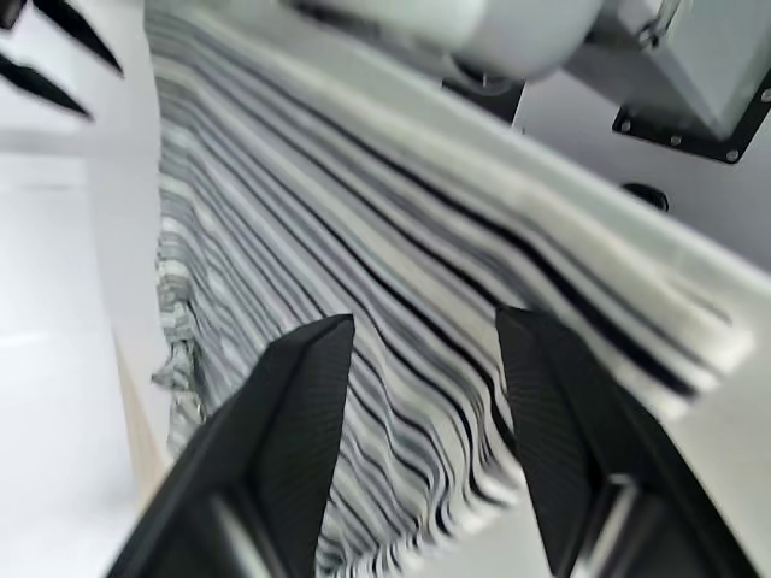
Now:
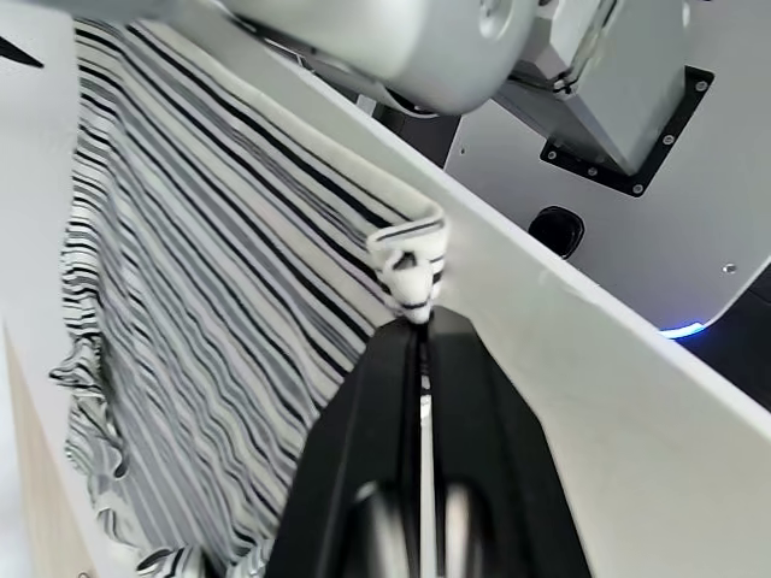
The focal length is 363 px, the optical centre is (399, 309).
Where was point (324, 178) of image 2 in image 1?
[399, 167]
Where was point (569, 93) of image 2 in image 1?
[656, 47]
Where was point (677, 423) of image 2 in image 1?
out of view
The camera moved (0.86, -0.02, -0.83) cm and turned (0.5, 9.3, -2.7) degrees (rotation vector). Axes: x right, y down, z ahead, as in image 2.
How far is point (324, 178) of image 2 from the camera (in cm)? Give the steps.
In image 1: (399, 167)
Lens distortion: small
Corrected for the turn = (399, 167) rotated by (-0.5, -9.3, 2.7) degrees = (346, 168)
Disparity in x = 346 - 324 = 22 px
Pixels from centre = 346 - 399 = -53 px
Depth = (focal length * move right - pixels from centre * move ahead) / disparity = (363 * 0.86 - (-53) * (-0.83)) / 22 = (312.18 - 43.99) / 22 = 268.19 / 22 = 12.2 cm
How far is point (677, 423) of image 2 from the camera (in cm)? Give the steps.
In image 1: out of view, so can't triangulate
Depth by eye ≈ 8.7 cm
